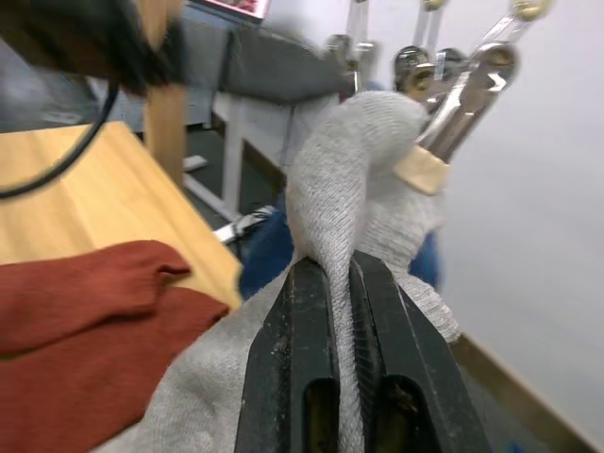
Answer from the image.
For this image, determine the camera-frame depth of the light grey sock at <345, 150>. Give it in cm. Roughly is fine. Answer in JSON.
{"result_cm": 9}
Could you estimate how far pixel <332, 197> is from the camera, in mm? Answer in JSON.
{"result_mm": 88}
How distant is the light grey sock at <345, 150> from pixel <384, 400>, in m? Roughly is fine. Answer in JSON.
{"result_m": 0.06}
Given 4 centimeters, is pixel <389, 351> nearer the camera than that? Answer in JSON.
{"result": false}
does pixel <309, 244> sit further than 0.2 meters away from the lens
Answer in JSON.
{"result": false}
